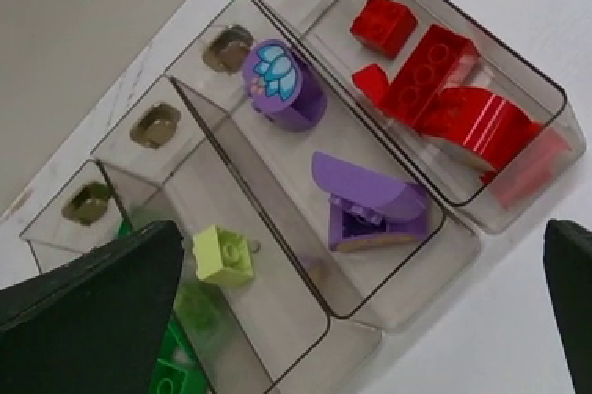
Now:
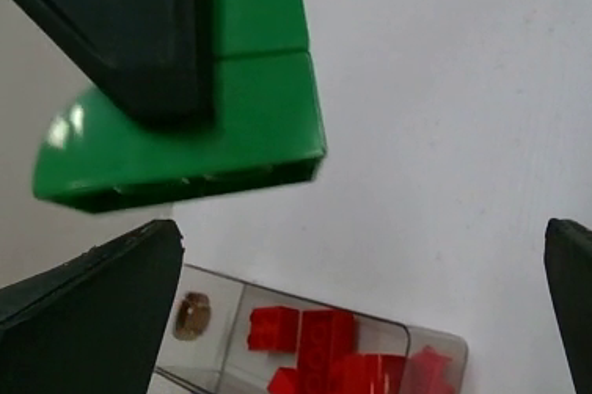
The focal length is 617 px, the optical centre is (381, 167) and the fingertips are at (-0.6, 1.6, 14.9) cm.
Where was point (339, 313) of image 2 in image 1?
[475, 46]
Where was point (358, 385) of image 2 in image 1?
[466, 117]
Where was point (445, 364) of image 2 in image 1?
[560, 150]
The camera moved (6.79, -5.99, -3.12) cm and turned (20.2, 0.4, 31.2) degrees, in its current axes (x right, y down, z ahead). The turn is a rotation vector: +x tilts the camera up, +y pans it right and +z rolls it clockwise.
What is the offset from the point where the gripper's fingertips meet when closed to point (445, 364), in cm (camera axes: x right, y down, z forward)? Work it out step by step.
In image 1: (560, 150)
Lens distortion: small
With the camera's turn undone = (560, 150) rotated by (-20.2, -0.4, -31.2) degrees = (583, 269)
Disparity in x = 583 − 445 = 138 px
Pixels from centre = 583 − 381 = 202 px
Depth = (focal length × move right − pixels from centre × move ahead) ÷ disparity = (617 × 6.79 − 202 × (-3.12)) ÷ 138 = (4189.43 − (-630.24)) ÷ 138 = 4819.67 ÷ 138 = 34.9 cm
Right of the camera = (x − centre x) × depth ÷ focal length = (445 − 381) × 34.9 ÷ 617 = 3.6 cm
Down from the camera = (y − centre y) × depth ÷ focal length = (364 − 167) × 34.9 ÷ 617 = 11.1 cm
Offset = (right, down, depth) − fingertips = (3.6, 11.1, 34.9) − (-0.6, 1.6, 14.9) = (4.2, 9.5, 20.0) cm
Would the fingertips close on that exact spot? no
